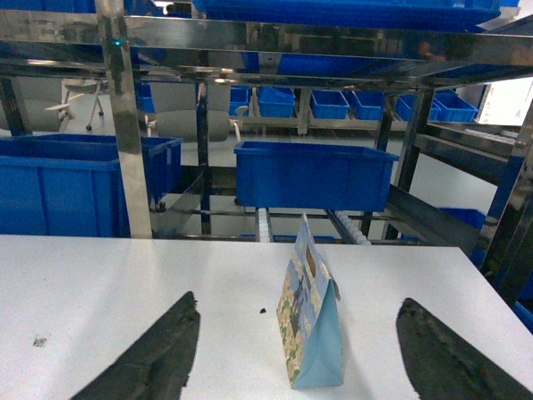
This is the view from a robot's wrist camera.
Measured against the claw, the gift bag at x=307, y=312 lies right.
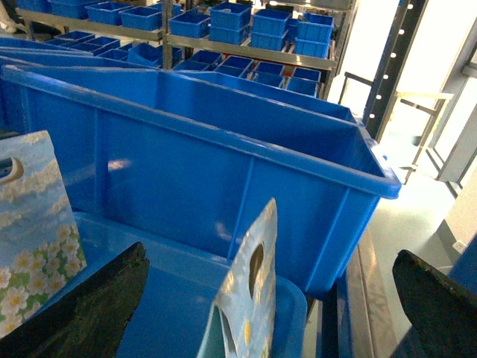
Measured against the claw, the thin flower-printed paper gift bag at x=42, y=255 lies left.
